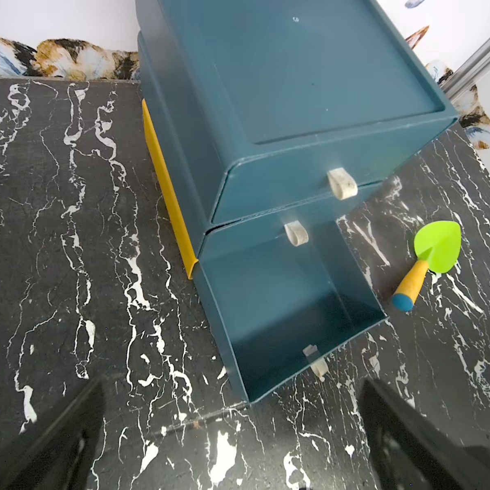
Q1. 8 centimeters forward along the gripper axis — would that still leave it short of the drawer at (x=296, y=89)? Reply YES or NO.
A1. YES

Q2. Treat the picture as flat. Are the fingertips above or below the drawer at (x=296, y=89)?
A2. In the picture, the fingertips are below the drawer at (x=296, y=89).

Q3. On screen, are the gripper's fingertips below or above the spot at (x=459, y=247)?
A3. In the 2D image, the gripper's fingertips are below the spot at (x=459, y=247).

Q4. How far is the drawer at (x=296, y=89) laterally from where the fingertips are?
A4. Maybe 3.9 centimeters to the right.

